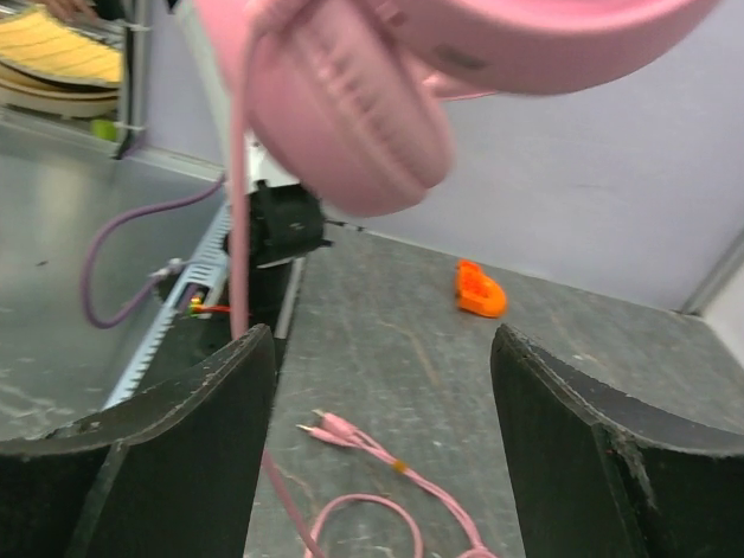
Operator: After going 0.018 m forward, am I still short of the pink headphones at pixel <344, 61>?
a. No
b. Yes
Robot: b
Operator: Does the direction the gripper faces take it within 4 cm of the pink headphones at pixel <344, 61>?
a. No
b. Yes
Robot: a
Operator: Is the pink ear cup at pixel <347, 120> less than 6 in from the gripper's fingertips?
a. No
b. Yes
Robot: b
